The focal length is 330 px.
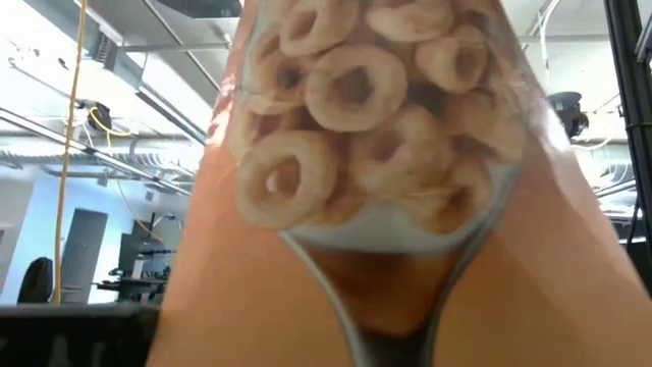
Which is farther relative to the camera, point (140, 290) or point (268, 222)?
point (140, 290)

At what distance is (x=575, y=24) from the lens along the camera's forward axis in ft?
8.29

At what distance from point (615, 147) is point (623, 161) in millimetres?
170

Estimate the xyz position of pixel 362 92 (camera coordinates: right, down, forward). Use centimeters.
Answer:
(0.7, -2.0, 6.9)

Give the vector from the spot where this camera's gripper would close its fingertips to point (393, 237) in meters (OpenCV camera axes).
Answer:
(0.001, -0.010, -0.052)

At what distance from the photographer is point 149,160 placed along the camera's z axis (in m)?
4.35

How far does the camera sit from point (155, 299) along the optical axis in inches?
137.01

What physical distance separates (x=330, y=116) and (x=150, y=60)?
3.73 m

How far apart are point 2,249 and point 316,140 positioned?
5.65 metres

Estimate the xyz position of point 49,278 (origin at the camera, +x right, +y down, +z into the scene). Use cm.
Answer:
(-298.4, 98.4, 348.1)

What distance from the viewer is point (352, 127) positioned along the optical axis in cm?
6.6

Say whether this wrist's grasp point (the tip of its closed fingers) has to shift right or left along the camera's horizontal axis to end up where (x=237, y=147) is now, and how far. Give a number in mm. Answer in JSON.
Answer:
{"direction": "left", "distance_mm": 30}

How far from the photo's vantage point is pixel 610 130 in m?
3.35

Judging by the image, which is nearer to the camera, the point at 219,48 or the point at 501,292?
the point at 501,292

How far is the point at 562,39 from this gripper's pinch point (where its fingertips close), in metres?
3.31

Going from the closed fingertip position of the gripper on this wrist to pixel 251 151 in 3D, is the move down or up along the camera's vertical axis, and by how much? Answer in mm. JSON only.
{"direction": "up", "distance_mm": 26}

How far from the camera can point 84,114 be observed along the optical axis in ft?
12.23

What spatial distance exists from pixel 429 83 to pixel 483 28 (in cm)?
2.2

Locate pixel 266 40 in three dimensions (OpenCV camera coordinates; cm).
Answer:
(-1.5, -3.6, 8.1)

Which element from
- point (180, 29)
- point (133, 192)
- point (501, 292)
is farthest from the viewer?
point (133, 192)

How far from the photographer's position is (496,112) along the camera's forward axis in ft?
0.22

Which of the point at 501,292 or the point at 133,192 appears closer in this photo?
the point at 501,292

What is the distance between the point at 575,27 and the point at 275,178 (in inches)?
133.35

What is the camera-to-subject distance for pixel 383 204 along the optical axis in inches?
2.37

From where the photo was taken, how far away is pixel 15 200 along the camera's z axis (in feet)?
13.74

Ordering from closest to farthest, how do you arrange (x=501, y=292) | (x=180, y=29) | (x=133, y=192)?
1. (x=501, y=292)
2. (x=180, y=29)
3. (x=133, y=192)
